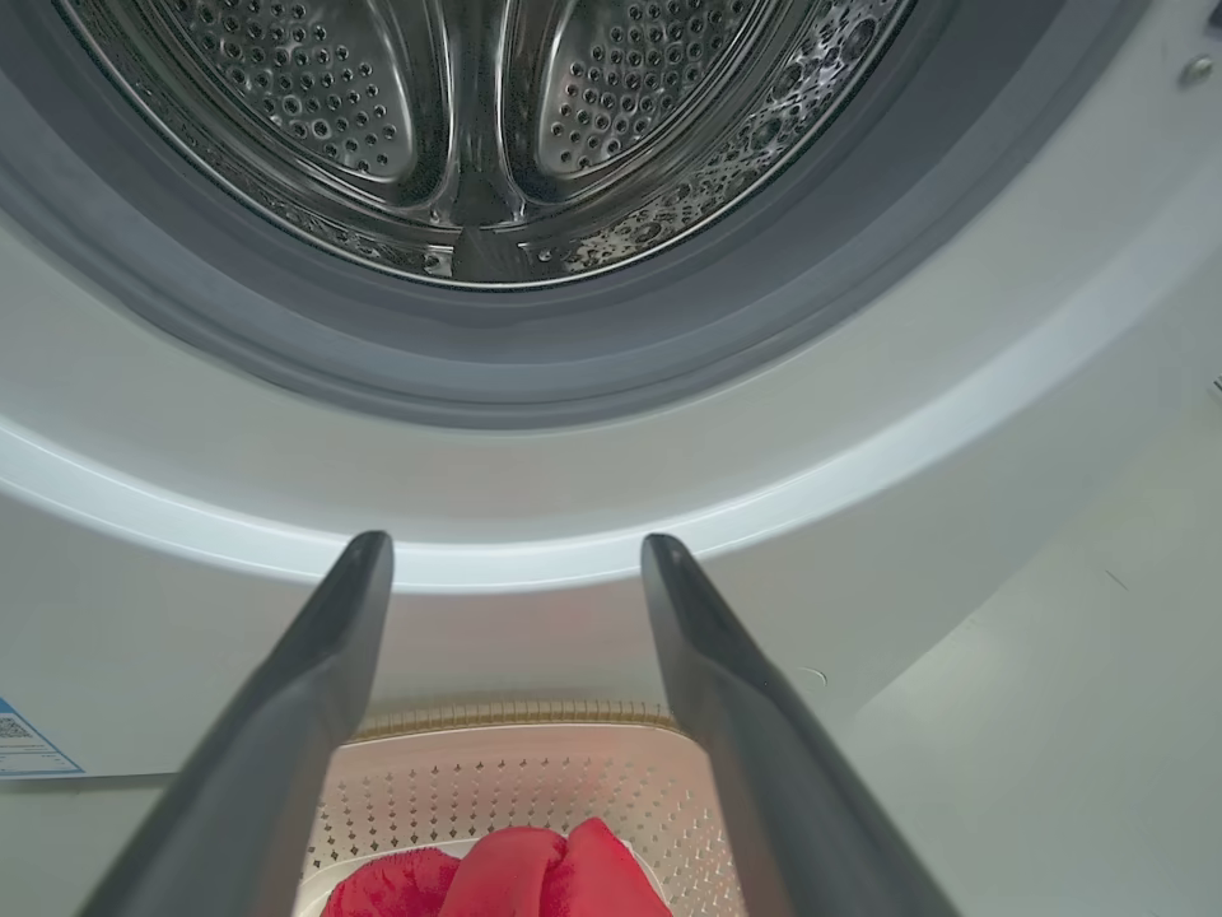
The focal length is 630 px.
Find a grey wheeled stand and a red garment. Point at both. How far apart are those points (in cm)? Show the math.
Grey wheeled stand: pixel (209, 857), depth ≈ 5.4 cm
Red garment: pixel (532, 874), depth ≈ 28.5 cm
Difference in the image plane ≈ 16.3 cm
Depth difference = 28.5 − 5.4 = 23.1 cm
Straight-line distance = √(difference in the image plane² + depth difference²) = √(16.3² + 23.1²) = 28.3 cm
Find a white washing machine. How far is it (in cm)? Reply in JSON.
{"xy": [220, 282], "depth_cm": 17.5}
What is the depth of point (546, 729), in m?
0.29
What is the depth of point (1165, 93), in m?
0.16
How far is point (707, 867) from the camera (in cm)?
29.8
